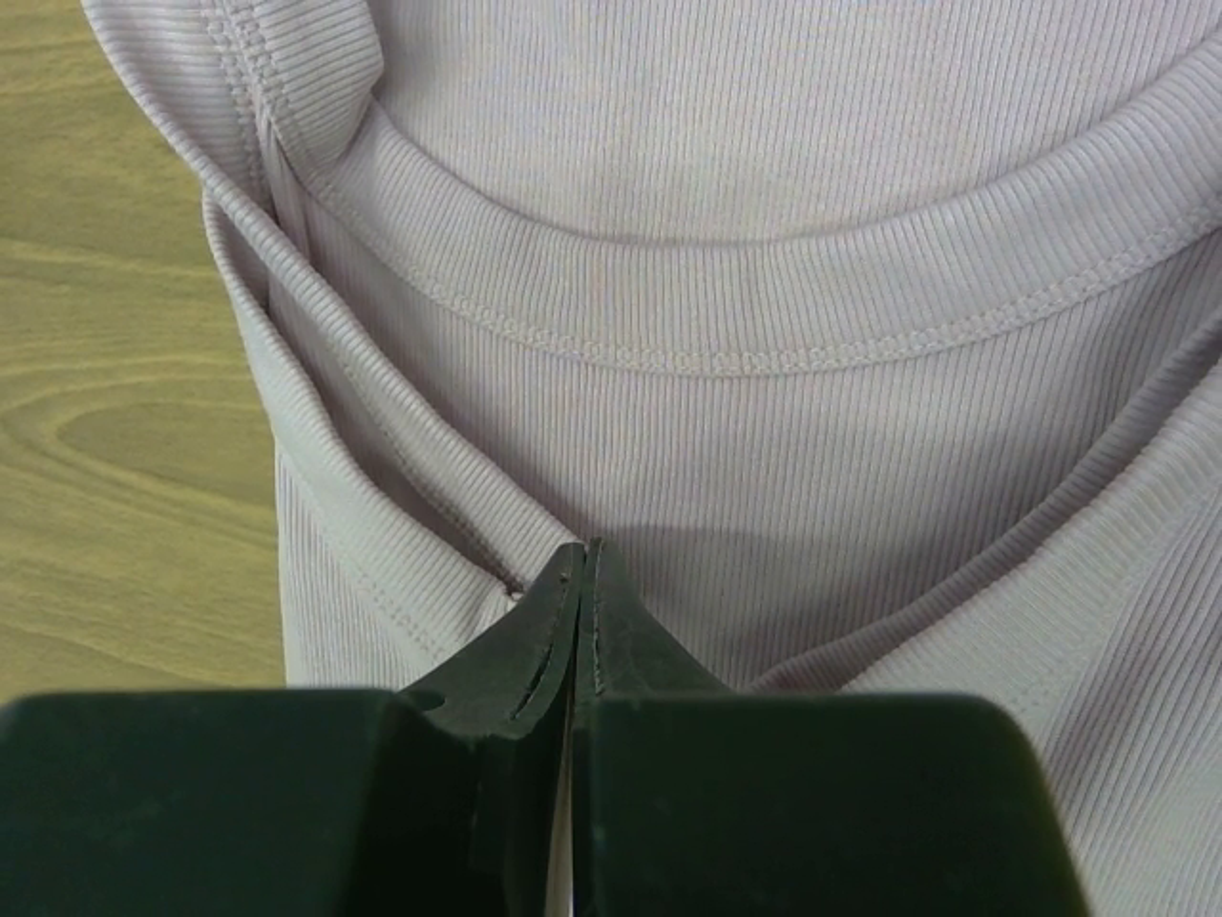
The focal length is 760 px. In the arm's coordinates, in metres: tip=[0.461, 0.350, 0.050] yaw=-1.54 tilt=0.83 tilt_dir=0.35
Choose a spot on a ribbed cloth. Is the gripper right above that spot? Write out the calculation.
Ribbed cloth: at (816, 304)
Going straight down, the gripper lands at: (606, 550)
Offset right in the image ≈ 0.043 m
Offset up in the image ≈ 0.049 m
Image right, in the arm's axes = (cos(yaw), sin(yaw)) = (cos(-1.54), sin(-1.54)) = (0.031, -1.000)
Image up, in the arm's axes = (-sin(yaw), cos(yaw)) = (1.000, 0.031)
Move = offset right × image right + offset up × image up = 0.043 × (0.031, -1.000) + 0.049 × (1.000, 0.031) = (0.050, -0.041) m
Target = tip + move = (0.461, 0.350) + (0.050, -0.041) = (0.511, 0.309) m
Distance to move = √(0.050² + (-0.041)²) = 0.065 m
Lined up (within 0.02 m)? 0.065 ≥ 0.02, so no
